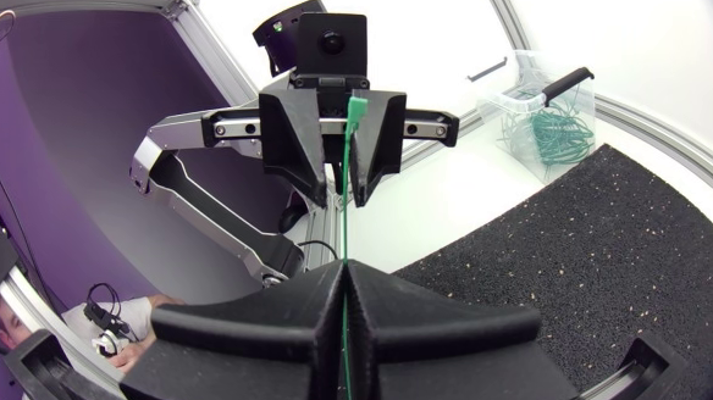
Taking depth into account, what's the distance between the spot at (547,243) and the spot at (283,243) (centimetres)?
Around 40.7 centimetres.
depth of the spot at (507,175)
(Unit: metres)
It's about 0.492 metres away.
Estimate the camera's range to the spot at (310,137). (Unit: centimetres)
It's roughly 11.1 centimetres from the lens.
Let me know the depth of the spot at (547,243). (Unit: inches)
It's 12.6 inches away.
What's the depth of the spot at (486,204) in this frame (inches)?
18.5 inches from the camera.
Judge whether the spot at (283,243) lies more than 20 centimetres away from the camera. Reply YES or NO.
YES.
